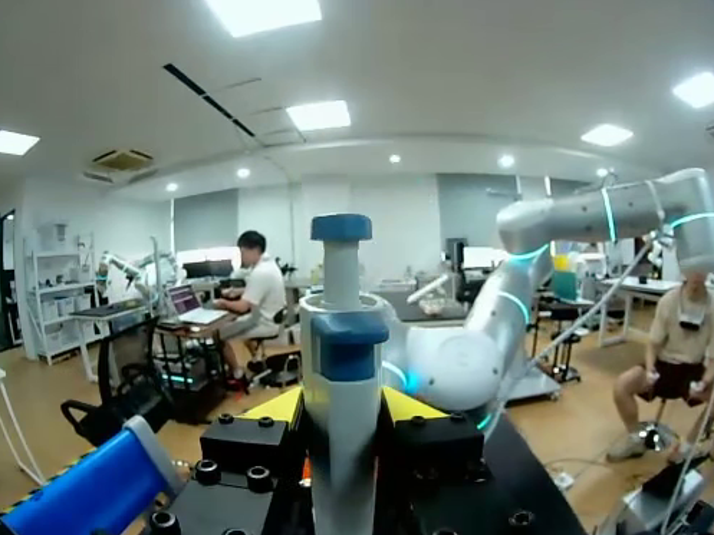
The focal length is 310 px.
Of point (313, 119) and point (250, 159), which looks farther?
point (250, 159)

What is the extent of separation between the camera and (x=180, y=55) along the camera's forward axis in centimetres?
146.0

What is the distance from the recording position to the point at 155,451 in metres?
0.20

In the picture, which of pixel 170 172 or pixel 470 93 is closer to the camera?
pixel 470 93

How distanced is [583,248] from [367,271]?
4232mm

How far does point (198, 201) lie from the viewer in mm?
5508

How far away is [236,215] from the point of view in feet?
17.89

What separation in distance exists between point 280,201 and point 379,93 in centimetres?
328.0

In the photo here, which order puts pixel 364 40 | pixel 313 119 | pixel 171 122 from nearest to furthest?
pixel 364 40 < pixel 171 122 < pixel 313 119

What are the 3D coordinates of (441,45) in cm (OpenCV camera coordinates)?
(64.7, -163.5, 174.2)

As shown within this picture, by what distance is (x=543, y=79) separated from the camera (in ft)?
6.46

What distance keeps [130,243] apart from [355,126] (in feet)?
14.46

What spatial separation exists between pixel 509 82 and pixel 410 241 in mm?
3431

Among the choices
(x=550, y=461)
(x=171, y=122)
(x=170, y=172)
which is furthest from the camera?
(x=170, y=172)

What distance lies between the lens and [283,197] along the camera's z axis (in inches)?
212.01

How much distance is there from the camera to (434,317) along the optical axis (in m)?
1.81

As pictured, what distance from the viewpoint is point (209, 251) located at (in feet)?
17.96

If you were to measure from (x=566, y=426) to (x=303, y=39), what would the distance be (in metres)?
3.18

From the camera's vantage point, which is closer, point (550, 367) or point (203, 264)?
point (550, 367)

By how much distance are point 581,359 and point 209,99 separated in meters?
4.51

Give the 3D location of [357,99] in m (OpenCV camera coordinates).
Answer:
(0.020, -1.656, 2.684)

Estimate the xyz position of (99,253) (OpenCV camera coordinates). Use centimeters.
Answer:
(-413.7, -26.8, 363.8)

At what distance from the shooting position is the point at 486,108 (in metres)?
2.77
